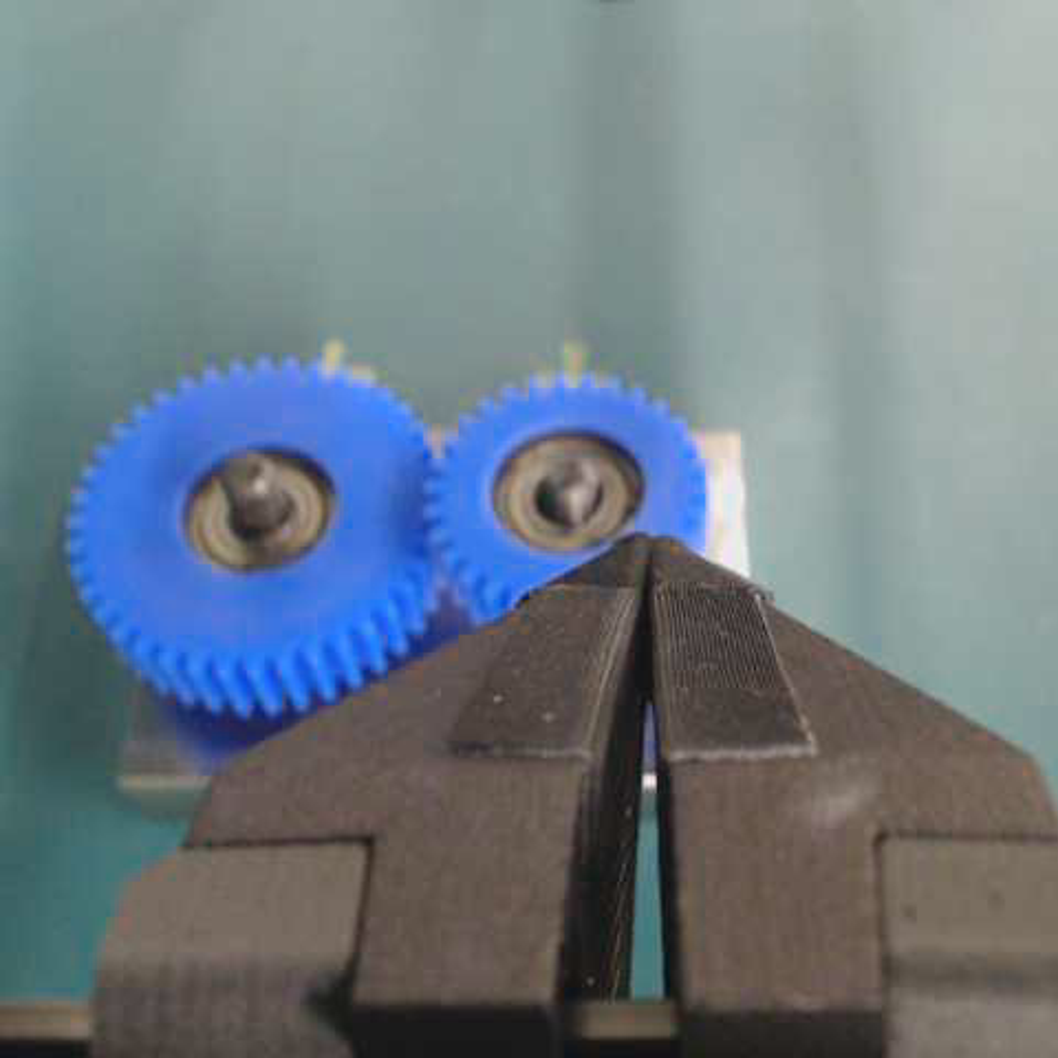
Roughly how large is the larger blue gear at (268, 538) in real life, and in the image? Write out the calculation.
Actual size: about 7.8 cm
Edges: (69, 549), (423, 531)
Size in pixels = sqrt((423 - 69)^2 + (549 - 531)^2) = 354 px
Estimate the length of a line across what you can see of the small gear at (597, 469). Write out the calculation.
Actual size: about 6.3 cm
Edges: (428, 528), (691, 438)
Size in pixels = sqrt((691 - 428)^2 + (528 - 438)^2) = 278 px
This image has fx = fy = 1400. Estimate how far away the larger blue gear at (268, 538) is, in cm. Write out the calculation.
Depth = focal length * actual size / size in pixels = 1400 * 7.8 / 354 = 30.8 cm
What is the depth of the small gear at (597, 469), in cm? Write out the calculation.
Depth = focal length * actual size / size in pixels = 1400 * 6.3 / 278 = 31.7 cm
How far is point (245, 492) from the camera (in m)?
0.306
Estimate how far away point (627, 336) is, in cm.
43.4
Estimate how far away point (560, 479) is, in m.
0.312
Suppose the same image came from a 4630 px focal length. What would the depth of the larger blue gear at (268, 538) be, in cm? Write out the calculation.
Depth = focal length * actual size / size in pixels = 4630 * 7.8 / 354 = 102.0 cm
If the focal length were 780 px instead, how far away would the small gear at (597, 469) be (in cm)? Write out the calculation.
Depth = focal length * actual size / size in pixels = 780 * 6.3 / 278 = 17.7 cm
